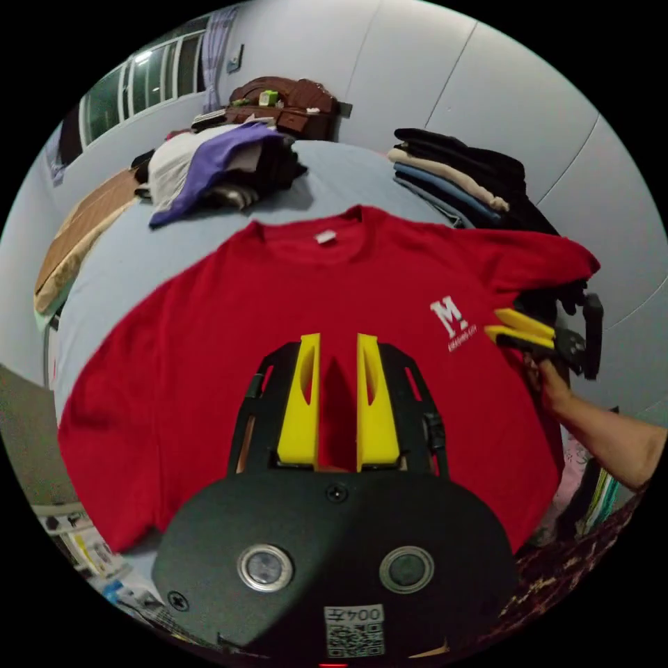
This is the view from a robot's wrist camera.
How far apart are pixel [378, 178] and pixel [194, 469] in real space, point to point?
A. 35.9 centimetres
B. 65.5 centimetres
B
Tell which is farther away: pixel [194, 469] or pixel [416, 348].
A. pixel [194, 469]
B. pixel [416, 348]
B
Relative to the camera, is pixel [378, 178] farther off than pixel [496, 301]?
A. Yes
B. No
A
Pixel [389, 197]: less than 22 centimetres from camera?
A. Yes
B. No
B
